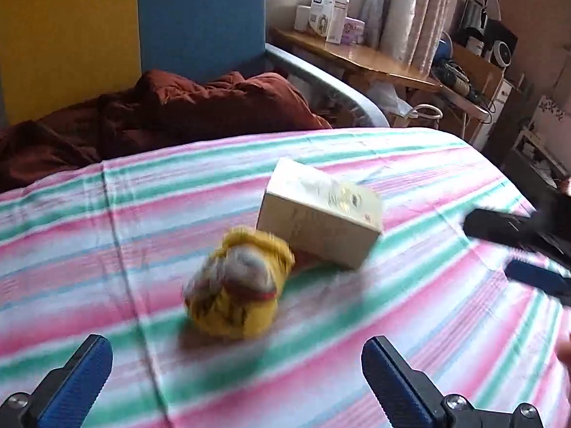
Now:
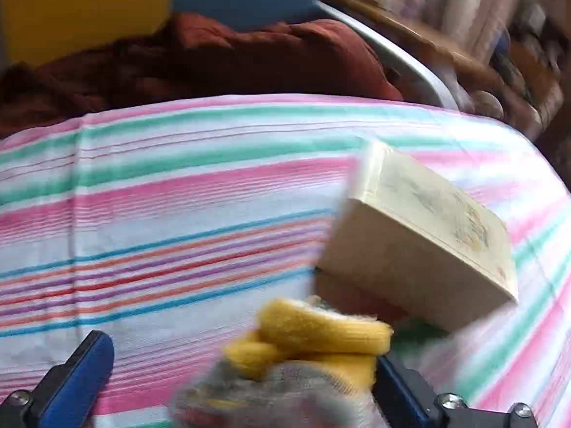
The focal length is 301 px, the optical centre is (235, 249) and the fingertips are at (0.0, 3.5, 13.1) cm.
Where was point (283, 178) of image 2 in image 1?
[235, 191]
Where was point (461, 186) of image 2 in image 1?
[370, 181]
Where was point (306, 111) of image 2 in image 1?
[250, 147]
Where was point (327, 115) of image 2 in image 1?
[265, 149]
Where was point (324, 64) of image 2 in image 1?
[263, 110]
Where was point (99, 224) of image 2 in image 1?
[130, 225]
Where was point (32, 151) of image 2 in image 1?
[72, 186]
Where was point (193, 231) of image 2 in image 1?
[185, 222]
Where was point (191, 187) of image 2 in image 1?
[180, 201]
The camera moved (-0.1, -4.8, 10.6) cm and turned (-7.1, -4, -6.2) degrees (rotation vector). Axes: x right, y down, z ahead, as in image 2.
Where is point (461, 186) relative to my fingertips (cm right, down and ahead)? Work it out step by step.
In image 1: (370, 181)
Lens distortion: too large to triangulate
Estimated depth ≈ 20.2 cm
Right of the camera ≈ 19.6 cm
Down from the camera ≈ -5.5 cm
From the fingertips = (right, down, depth) - fingertips = (19.6, -5.5, 20.2) - (0.0, 3.5, 13.1) = (19.6, -9.0, 7.1) cm
Between the fingers? no
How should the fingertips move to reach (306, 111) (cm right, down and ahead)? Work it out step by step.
In image 1: (250, 147)
Lens distortion: too large to triangulate
Estimated depth ≈ 21.5 cm
Right of the camera ≈ 5.6 cm
Down from the camera ≈ -10.9 cm
From the fingertips = (right, down, depth) - fingertips = (5.6, -10.9, 21.5) - (0.0, 3.5, 13.1) = (5.6, -14.4, 8.4) cm
Between the fingers? no
